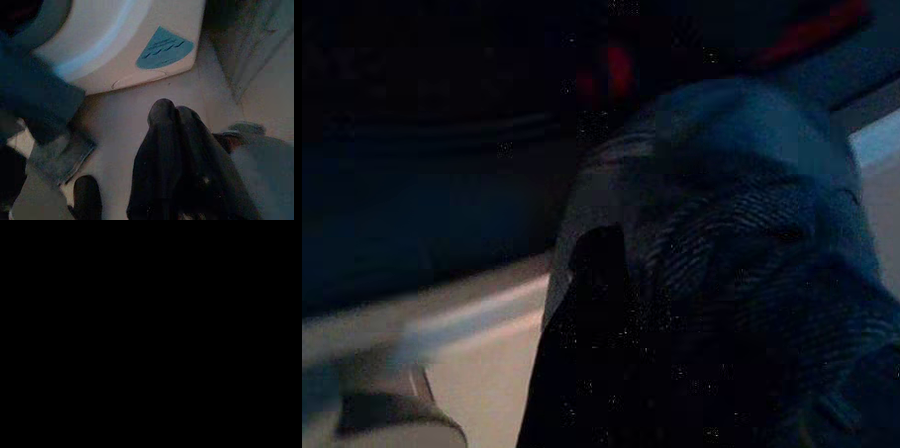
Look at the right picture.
- depth of the denim garment at (x=736, y=271)
Round it.
- approx. 6cm
- depth of point (x=528, y=230)
Round it.
- approx. 17cm
- depth of point (x=778, y=199)
Round it.
- approx. 6cm
- depth of point (x=648, y=260)
Round it.
- approx. 6cm
- depth of point (x=745, y=295)
Round it.
- approx. 5cm
- depth of point (x=752, y=233)
Round it.
- approx. 6cm
- What depth does the camera see point (x=613, y=408) at? Round it.
- approx. 6cm
